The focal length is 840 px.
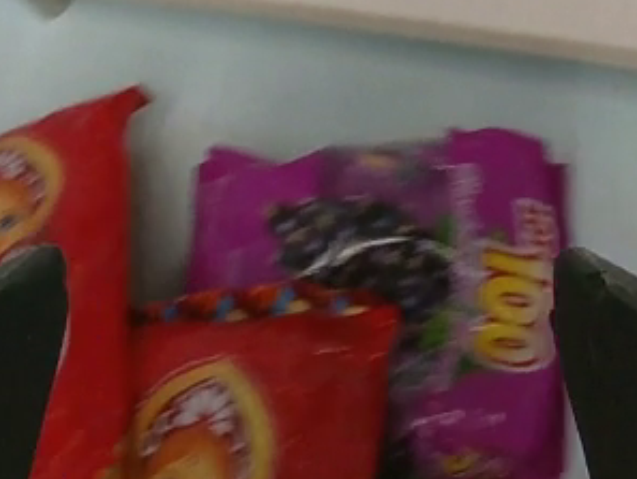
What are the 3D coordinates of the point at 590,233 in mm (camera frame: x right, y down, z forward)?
(119, -3, 370)

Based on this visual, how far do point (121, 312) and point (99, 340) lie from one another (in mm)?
16

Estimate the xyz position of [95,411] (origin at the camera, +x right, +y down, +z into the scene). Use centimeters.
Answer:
(-7.9, 6.0, 30.3)

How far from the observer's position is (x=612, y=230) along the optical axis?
0.368 m

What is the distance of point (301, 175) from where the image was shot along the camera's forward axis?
34.2cm

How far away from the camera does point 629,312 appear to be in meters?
0.114

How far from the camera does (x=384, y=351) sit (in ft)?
0.955

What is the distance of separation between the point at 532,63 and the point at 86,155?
0.701 ft

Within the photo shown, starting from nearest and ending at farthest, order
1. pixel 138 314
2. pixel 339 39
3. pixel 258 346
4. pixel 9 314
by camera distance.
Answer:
pixel 9 314, pixel 258 346, pixel 138 314, pixel 339 39

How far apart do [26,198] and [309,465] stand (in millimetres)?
177

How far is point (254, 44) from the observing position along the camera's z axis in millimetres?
433

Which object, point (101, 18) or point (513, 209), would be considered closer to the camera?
point (513, 209)

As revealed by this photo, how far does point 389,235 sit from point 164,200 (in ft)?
0.467

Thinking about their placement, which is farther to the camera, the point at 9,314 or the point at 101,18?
the point at 101,18

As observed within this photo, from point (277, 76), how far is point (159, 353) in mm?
170

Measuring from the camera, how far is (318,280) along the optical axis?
32.1 cm

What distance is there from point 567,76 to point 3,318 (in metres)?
0.330

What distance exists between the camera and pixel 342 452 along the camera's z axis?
279 mm

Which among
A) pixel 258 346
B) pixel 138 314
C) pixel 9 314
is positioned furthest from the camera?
pixel 138 314

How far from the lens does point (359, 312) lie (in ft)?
0.969

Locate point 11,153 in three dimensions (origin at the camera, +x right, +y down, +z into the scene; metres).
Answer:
(-0.141, -0.040, 0.381)

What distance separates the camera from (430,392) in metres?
0.306

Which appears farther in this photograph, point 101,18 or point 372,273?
point 101,18
